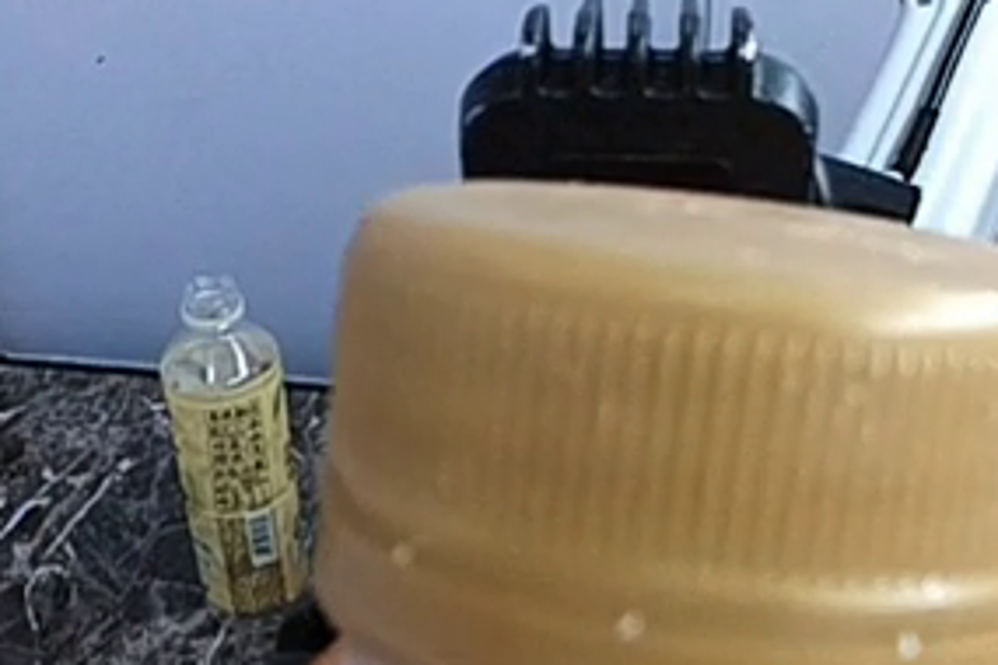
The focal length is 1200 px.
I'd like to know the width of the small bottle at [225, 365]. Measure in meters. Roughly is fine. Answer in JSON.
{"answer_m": 0.06}

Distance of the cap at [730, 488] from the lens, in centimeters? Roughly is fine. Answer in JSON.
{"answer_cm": 6}

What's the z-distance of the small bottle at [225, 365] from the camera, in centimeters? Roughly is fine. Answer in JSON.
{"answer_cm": 57}

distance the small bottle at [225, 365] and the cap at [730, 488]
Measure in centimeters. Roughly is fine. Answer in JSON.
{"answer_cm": 54}

